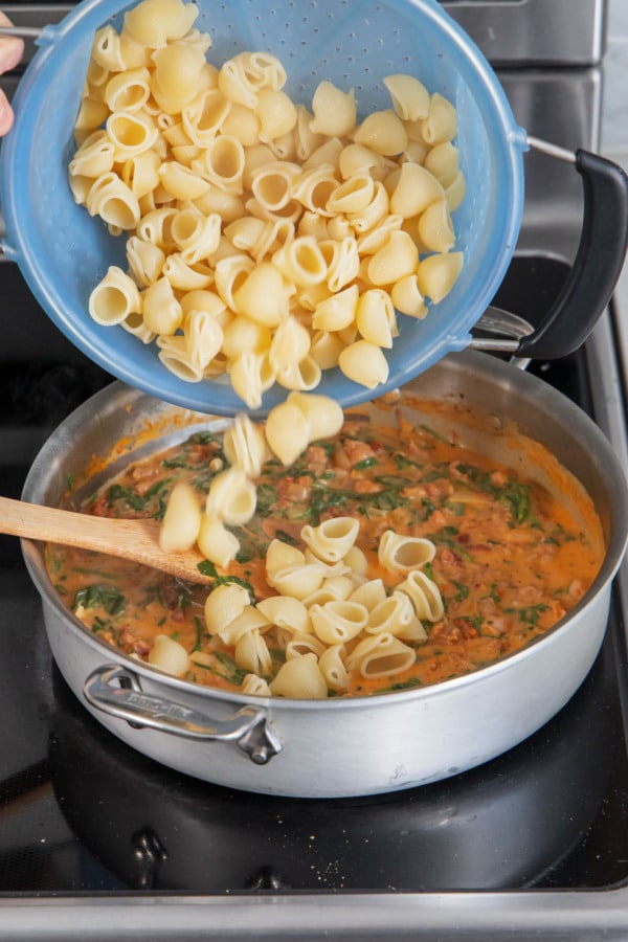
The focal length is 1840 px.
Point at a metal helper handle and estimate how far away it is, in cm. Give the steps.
Pixel: (177, 716)
Edge pixels: (85, 685), (282, 747)
Size in pixels = √((282 - 85)² + (747 - 685)²) = 207 px
Physical size ≈ 9.5 cm
Depth = focal length × physical size / size in pixels = 1840 × 9.5 / 207 = 84.4 cm
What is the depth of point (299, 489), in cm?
112.6
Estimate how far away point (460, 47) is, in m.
0.880
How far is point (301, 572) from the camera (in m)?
1.000
